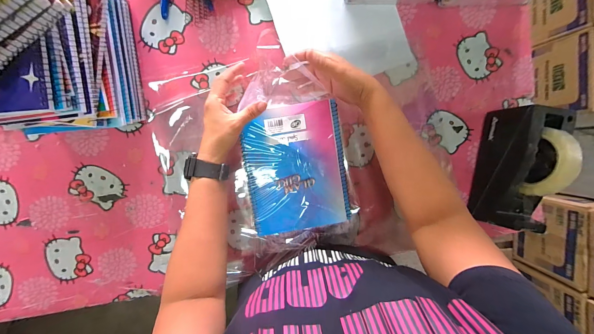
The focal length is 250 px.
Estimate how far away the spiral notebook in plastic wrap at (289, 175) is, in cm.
40.3
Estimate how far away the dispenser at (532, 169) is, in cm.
41.8
